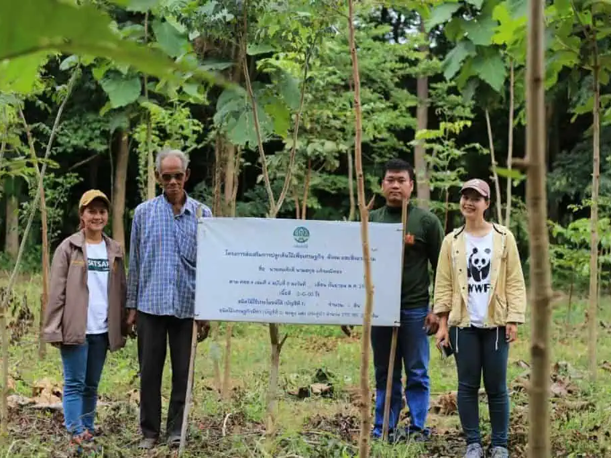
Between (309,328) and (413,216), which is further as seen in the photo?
(309,328)

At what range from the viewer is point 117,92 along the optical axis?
165 inches

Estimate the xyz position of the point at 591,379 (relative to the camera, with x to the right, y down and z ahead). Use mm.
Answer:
(2356, 1236, 5820)

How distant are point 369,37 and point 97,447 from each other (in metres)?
9.53

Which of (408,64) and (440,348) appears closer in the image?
(440,348)

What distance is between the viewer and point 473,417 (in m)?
4.08

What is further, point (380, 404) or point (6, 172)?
point (380, 404)

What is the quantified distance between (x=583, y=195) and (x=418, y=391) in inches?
421

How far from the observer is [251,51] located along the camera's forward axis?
375 cm

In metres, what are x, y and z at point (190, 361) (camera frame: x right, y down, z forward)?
(-0.67, 0.77, 4.08)

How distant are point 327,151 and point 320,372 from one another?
196 centimetres

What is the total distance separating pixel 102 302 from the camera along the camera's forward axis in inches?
165

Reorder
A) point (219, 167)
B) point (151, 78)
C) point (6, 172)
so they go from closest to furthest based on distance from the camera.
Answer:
point (6, 172) → point (219, 167) → point (151, 78)

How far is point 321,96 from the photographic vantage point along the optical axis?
6.98 m

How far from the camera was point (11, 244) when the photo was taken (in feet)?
49.9

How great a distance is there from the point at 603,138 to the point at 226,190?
436 inches

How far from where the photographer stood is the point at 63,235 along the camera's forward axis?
1720 centimetres

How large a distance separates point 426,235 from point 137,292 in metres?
1.81

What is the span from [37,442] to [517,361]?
15.4 feet

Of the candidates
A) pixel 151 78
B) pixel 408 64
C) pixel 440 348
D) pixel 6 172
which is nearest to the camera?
pixel 6 172

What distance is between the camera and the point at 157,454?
3.93m

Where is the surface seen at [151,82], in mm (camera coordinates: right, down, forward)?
(-1237, -1178, 5660)

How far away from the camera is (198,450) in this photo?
400cm
